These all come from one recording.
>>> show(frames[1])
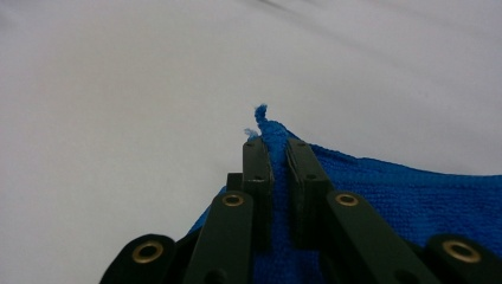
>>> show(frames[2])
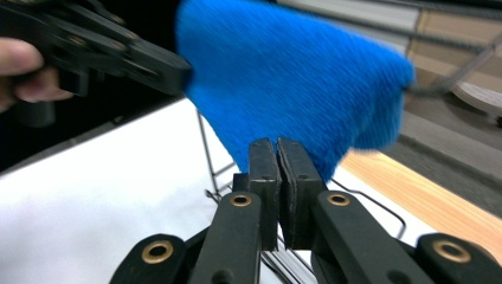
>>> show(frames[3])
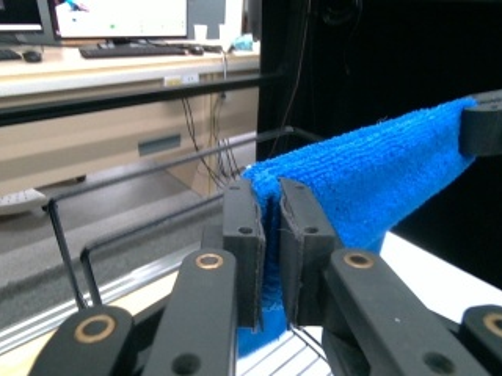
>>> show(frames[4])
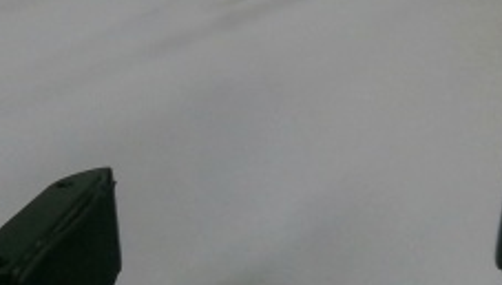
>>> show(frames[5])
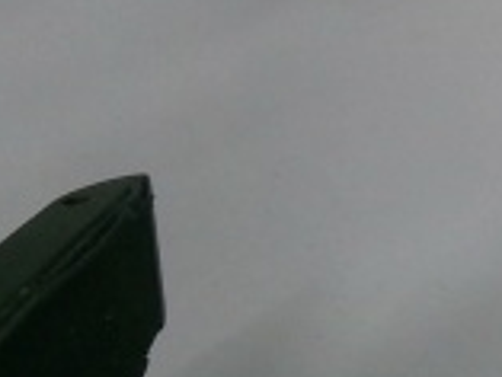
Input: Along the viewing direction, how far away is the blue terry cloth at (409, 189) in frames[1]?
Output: 4.3 inches
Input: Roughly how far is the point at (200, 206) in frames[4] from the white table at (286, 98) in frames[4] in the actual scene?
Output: 2.4 inches
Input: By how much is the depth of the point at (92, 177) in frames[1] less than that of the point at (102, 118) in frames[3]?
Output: 44.3 inches
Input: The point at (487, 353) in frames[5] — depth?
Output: 4.8 inches
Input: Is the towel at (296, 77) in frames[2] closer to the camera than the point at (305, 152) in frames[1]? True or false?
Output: False
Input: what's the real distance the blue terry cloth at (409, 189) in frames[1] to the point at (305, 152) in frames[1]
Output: 2.1 inches
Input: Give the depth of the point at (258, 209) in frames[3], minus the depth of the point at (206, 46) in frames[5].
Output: -3.1 inches
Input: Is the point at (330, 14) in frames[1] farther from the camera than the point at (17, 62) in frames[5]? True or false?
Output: True
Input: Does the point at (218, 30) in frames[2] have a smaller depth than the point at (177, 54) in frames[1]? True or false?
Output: True
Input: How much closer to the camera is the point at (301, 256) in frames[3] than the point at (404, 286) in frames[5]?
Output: 2.2 inches
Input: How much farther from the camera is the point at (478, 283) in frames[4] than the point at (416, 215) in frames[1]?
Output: 2.0 inches
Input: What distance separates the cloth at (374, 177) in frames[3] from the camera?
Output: 5.6 inches
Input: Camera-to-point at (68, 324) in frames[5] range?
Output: 2.9 inches
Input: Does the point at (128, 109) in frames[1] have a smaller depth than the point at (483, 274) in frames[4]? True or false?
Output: False
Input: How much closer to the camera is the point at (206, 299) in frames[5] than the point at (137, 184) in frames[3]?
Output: 70.0 inches
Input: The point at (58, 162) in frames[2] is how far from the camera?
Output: 18.0 inches
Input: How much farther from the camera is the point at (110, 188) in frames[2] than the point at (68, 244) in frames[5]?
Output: 13.0 inches
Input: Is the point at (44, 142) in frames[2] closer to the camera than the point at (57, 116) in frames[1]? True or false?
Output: False
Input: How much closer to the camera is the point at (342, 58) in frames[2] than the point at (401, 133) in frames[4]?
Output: 2.5 inches
